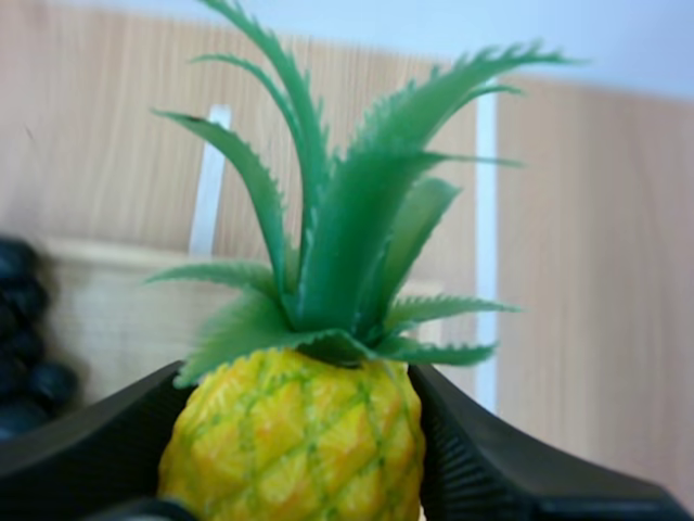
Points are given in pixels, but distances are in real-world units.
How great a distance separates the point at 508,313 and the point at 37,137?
285 mm

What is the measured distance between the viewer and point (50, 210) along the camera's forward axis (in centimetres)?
22.5

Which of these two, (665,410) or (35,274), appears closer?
(35,274)

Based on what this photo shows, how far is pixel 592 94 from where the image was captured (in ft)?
0.925

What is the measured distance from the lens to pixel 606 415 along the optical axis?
0.794ft

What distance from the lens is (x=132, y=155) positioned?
23.6cm

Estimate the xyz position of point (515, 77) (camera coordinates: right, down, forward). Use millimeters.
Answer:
(110, -124, 276)

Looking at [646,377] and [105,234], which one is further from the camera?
[646,377]

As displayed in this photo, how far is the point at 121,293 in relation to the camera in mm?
212

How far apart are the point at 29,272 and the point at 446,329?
0.683ft

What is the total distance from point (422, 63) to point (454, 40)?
23mm

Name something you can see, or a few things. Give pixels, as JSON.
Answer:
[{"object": "pineapple", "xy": [288, 429]}]

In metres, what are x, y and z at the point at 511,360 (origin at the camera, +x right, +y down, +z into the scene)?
(0.093, 0.055, 0.241)

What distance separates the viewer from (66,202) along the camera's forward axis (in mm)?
226

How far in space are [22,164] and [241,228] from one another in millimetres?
123

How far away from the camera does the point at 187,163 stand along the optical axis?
0.239 meters

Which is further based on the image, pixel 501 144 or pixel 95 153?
pixel 501 144

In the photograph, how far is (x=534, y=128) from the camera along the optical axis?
0.890 ft
